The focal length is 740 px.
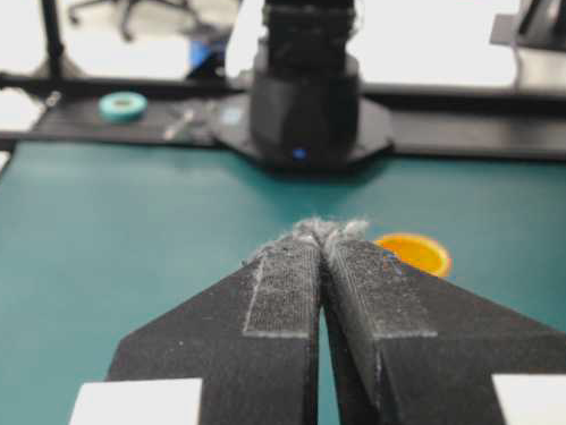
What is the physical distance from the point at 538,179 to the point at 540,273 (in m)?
0.17

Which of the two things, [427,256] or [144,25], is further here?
[144,25]

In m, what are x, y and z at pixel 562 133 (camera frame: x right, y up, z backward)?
(0.331, 0.094, -0.872)

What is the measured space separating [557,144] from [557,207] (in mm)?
150

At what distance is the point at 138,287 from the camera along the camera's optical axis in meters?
0.59

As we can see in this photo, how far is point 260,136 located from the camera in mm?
785

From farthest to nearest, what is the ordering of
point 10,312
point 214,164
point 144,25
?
point 144,25
point 214,164
point 10,312

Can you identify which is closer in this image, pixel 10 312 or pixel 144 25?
pixel 10 312

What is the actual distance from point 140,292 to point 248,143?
24.8 cm

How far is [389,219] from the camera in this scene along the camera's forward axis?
69.4 centimetres

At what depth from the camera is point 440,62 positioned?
112.1 centimetres

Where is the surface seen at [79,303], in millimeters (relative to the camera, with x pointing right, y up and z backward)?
(-157, -70, -570)

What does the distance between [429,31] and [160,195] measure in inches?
27.88

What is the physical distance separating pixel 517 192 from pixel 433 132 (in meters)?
0.15

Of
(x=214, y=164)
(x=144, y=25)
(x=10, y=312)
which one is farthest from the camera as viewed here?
(x=144, y=25)

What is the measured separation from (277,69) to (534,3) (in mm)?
487

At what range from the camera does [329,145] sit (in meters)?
0.77

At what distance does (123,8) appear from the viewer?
285.2 centimetres

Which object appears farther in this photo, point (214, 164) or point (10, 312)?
point (214, 164)

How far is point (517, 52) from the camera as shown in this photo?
119.4 cm

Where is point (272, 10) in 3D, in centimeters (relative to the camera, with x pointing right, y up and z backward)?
(-1.0, 19.2, -70.1)

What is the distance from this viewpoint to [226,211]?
69.2cm

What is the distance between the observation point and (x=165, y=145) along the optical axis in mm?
796
